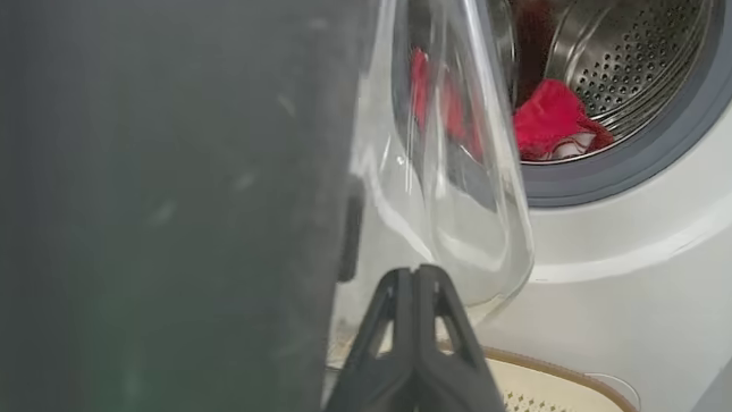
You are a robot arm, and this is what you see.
Query: Looking at this photo, what's the depth of the spot at (582, 76)?
Result: 714 mm
Query: hey which is further back, the spot at (612, 400) or the spot at (666, 13)
Result: The spot at (666, 13)
Query: Depth to the spot at (693, 211), please.
Result: 465 mm
Query: Distance of the spot at (666, 13) relative to the spot at (612, 400)?
Result: 473 mm
Query: the spot at (531, 398) or the spot at (716, 81) nearer to camera
Result: The spot at (716, 81)
Query: Give me the range from the camera to the spot at (681, 396).
Result: 555 mm
Query: Find the real distance, not the image one, between the spot at (531, 398) and the spot at (582, 76).
Result: 419 mm
